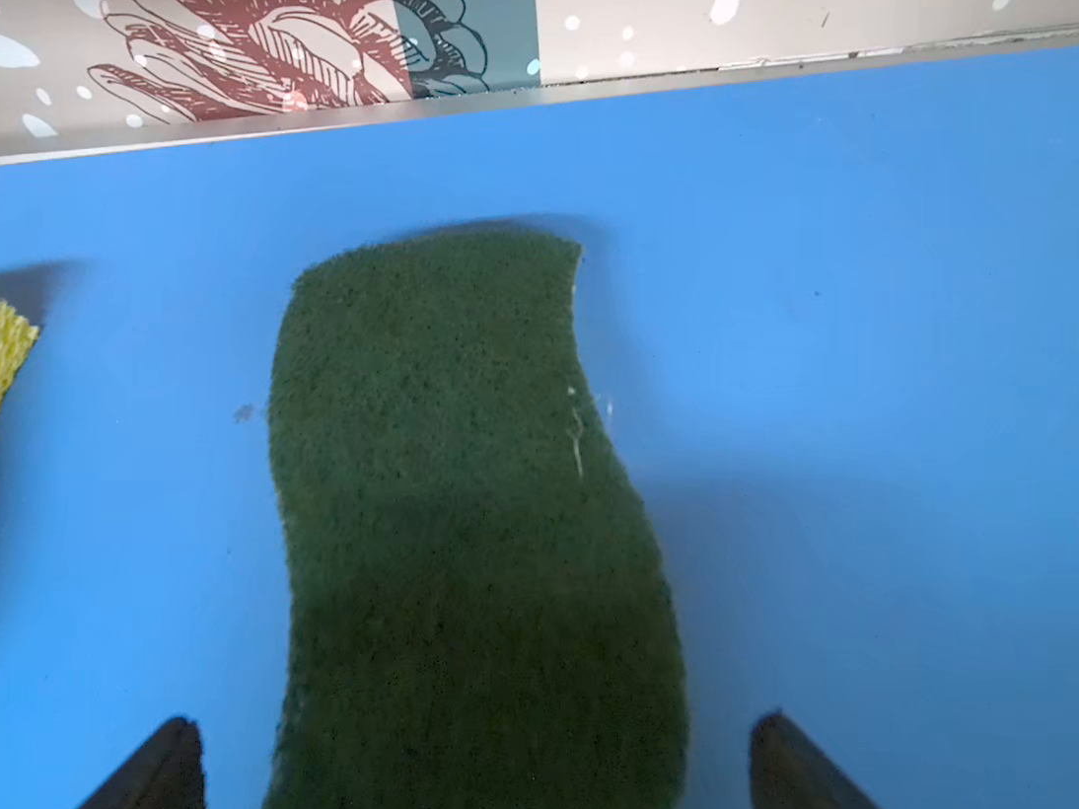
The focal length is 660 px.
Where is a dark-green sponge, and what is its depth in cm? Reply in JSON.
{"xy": [482, 712], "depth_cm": 10.6}
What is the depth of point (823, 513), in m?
0.136
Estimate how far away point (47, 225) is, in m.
0.205
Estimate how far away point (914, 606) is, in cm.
12.6
